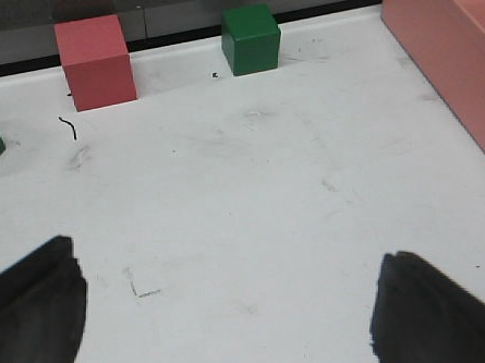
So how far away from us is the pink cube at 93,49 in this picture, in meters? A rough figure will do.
The range from the camera to the pink cube at 93,49 is 0.48 meters.
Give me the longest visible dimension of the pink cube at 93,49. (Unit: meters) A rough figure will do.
Measured along its longest side, the pink cube at 93,49 is about 0.08 meters.
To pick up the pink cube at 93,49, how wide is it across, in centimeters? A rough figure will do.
Width-wise, the pink cube at 93,49 comes in at 6 centimeters.
